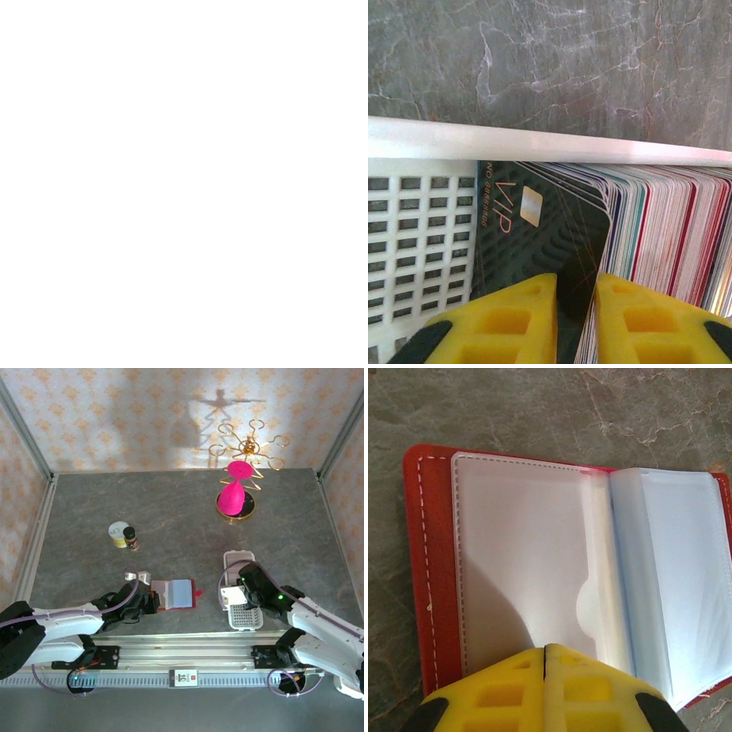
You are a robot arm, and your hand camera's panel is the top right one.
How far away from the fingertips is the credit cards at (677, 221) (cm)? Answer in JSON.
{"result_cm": 4.2}
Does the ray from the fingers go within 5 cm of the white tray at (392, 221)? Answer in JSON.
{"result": false}
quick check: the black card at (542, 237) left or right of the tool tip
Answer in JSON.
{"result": "left"}
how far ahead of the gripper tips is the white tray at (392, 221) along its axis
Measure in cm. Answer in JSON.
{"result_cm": 1.7}
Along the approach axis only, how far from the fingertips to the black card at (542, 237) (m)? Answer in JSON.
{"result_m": 0.007}
